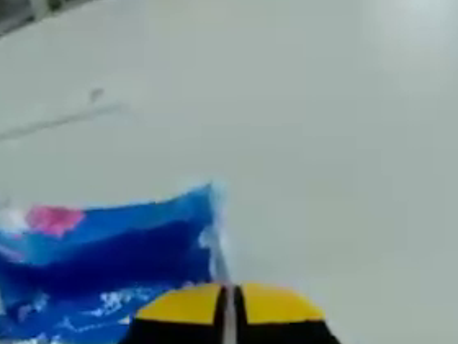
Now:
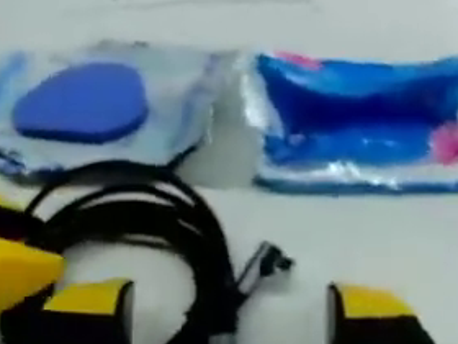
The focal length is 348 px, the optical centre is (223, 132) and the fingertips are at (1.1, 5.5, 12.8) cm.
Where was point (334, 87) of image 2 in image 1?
[28, 257]
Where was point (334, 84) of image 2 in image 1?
[28, 253]
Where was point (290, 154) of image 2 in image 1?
[9, 332]
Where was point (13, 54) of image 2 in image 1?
out of view
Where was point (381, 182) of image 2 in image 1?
out of view
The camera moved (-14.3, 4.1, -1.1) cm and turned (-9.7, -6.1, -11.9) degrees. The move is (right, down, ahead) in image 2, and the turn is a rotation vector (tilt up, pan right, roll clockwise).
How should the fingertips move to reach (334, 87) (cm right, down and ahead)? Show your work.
Same point in image 1: (28, 257)
Lens distortion: too large to triangulate
Depth ≈ 17.6 cm
Right of the camera ≈ 5.8 cm
Down from the camera ≈ -2.4 cm
Offset = (right, down, depth) − fingertips = (5.8, -2.4, 17.6) − (1.1, 5.5, 12.8) = (4.7, -7.9, 4.8) cm
Between the fingers? no
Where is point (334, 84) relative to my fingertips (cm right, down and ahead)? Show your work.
Same point in image 1: (28, 253)
Lens distortion: too large to triangulate
Depth ≈ 17.6 cm
Right of the camera ≈ 5.8 cm
Down from the camera ≈ -2.5 cm
Offset = (right, down, depth) − fingertips = (5.8, -2.5, 17.6) − (1.1, 5.5, 12.8) = (4.7, -8.0, 4.8) cm
Between the fingers? no
